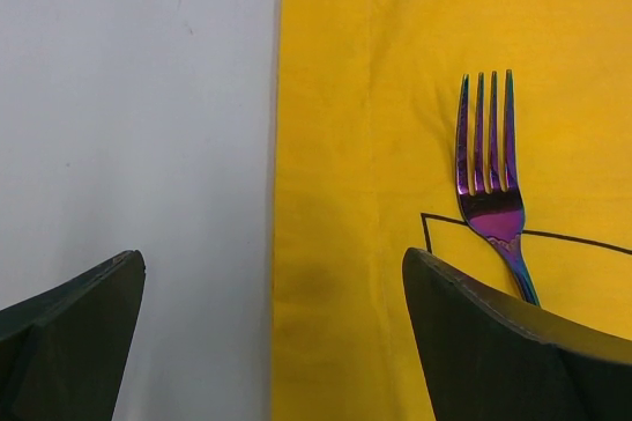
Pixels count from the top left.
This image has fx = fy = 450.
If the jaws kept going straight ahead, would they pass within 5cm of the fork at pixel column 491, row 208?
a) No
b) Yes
a) No
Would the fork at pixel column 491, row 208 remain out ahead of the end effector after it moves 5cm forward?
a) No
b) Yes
a) No
